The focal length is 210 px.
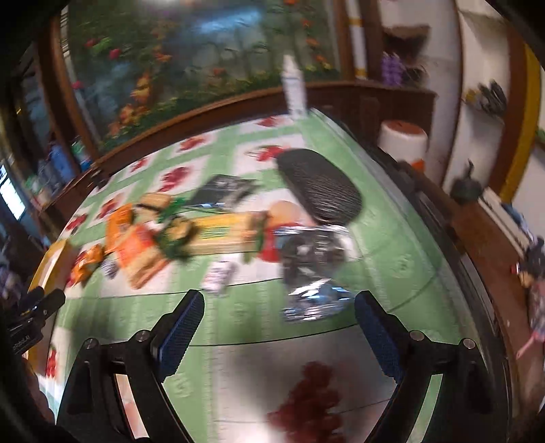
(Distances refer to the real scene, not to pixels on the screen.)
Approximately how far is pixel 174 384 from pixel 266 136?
1.500ft

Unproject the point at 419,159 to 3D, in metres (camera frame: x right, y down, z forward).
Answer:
(0.769, -0.408, 0.904)

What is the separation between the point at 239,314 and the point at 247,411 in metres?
0.086

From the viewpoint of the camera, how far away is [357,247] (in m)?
0.193

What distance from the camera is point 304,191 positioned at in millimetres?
215

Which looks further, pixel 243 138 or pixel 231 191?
pixel 243 138

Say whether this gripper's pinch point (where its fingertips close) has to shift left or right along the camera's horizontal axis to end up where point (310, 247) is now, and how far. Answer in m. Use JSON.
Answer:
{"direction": "right", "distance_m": 0.027}

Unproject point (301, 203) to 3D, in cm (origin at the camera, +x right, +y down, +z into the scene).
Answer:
(2.8, -3.7, 24.5)

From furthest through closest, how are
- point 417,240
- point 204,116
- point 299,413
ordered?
point 204,116
point 417,240
point 299,413

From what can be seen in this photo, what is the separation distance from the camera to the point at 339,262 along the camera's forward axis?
16.4 centimetres

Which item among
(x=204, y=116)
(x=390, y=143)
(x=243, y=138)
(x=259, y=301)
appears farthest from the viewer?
(x=204, y=116)

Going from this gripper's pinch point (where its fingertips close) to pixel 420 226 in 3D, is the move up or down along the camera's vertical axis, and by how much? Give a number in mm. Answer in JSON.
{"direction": "up", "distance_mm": 42}

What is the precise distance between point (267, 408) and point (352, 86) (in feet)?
4.625

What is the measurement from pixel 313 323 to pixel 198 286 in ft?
0.395

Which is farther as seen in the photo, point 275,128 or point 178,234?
point 275,128

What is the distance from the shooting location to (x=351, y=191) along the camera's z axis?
0.207 m

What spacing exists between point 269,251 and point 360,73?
1475 mm

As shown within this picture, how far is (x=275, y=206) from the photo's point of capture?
26.0 cm

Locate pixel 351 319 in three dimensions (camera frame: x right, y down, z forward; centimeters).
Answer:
(5.9, 6.9, 15.3)

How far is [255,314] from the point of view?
0.171 m

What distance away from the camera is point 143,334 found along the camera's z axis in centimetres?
6.7

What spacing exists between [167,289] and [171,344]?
0.516 feet

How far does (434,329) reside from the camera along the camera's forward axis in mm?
103

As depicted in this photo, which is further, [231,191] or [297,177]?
[231,191]

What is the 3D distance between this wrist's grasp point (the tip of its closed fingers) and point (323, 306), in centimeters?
4.5

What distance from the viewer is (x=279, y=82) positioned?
99.1cm

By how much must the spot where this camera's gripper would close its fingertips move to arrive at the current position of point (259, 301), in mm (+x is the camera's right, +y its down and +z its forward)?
(-17, 22, 50)
